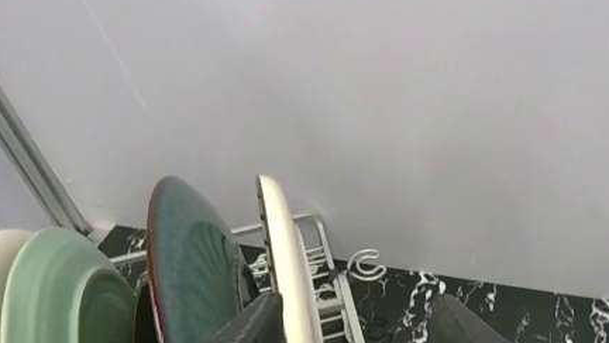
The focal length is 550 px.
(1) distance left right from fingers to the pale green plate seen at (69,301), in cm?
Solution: 15.8 centimeters left
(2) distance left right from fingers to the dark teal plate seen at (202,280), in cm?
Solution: 7.8 centimeters left
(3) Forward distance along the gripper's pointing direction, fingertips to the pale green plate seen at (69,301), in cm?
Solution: 8.6 centimeters
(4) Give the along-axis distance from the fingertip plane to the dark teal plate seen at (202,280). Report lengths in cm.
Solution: 8.1 centimeters
